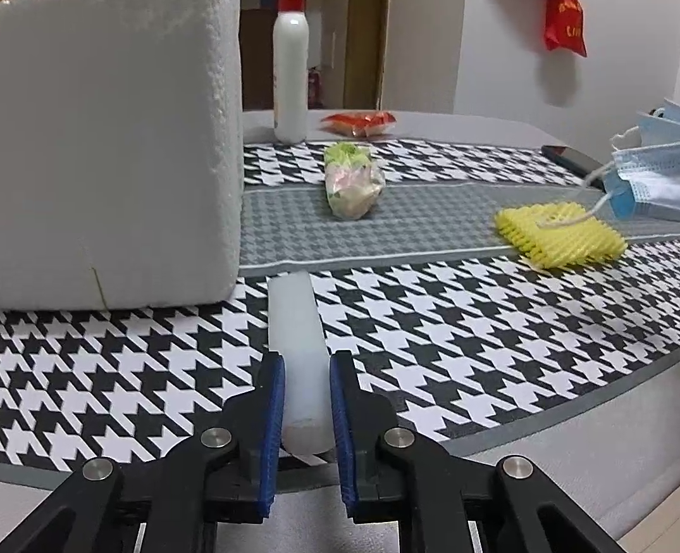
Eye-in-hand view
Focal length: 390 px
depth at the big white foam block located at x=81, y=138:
125 mm
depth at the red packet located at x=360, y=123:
430 mm
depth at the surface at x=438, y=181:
350 mm
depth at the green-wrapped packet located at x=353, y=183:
265 mm
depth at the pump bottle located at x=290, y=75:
363 mm
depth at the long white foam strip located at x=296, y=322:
159 mm
